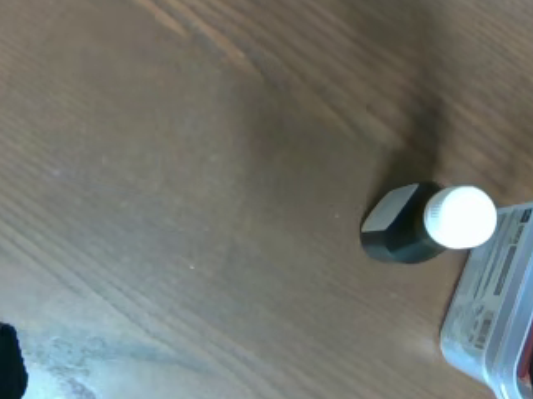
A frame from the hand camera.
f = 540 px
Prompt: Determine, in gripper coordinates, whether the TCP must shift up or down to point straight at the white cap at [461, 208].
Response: Go down.

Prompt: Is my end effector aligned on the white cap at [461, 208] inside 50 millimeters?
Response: no

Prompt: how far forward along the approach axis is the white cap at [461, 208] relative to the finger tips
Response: The white cap at [461, 208] is 149 millimeters ahead.

